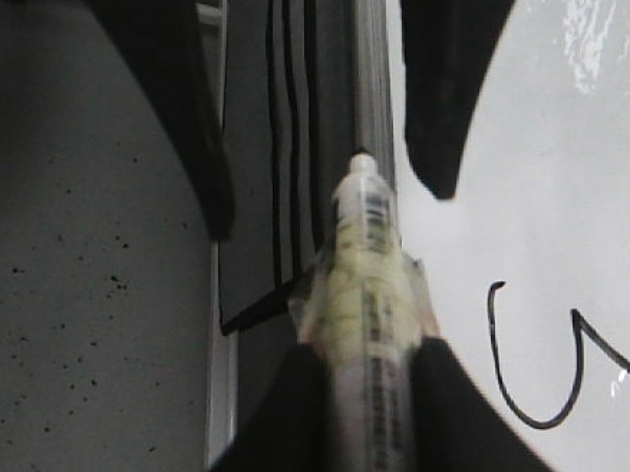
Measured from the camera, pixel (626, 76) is 30.3 centimetres away.
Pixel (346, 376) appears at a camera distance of 10.5 centimetres.
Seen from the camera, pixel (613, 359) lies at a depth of 28.1 centimetres.
